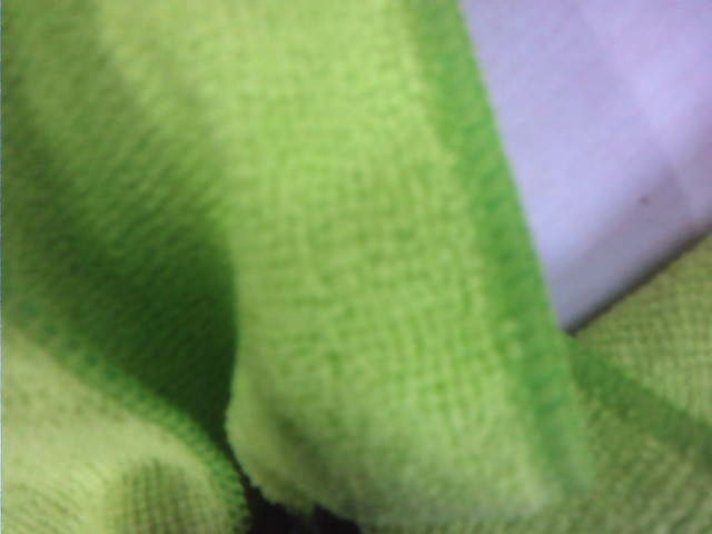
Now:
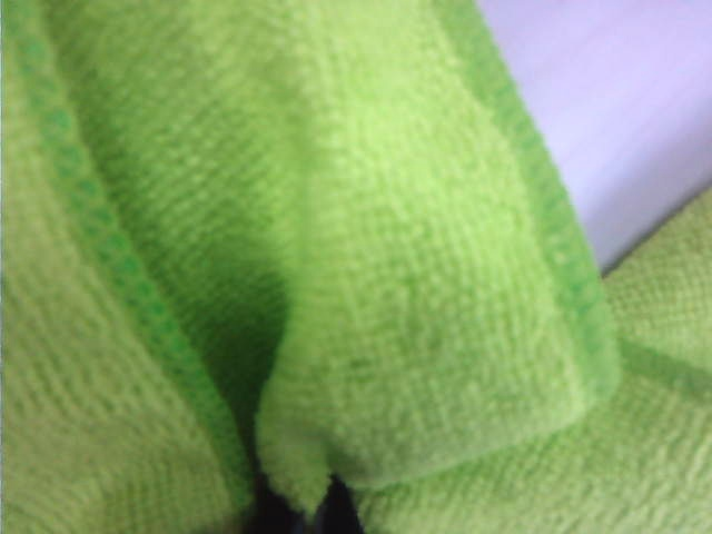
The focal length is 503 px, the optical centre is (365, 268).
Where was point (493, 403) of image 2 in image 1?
moved
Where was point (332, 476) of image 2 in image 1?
moved
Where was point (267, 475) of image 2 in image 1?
moved
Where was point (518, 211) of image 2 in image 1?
moved
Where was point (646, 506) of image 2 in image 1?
out of view
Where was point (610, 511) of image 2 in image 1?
out of view
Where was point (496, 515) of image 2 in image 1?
out of view
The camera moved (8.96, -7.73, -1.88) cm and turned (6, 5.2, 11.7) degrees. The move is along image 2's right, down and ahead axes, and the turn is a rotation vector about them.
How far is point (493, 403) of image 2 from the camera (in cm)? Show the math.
In image 1: it moved, so can't triangulate
Depth ≈ 8.1 cm
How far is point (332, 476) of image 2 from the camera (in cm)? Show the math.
In image 1: it moved, so can't triangulate
Depth ≈ 8.5 cm
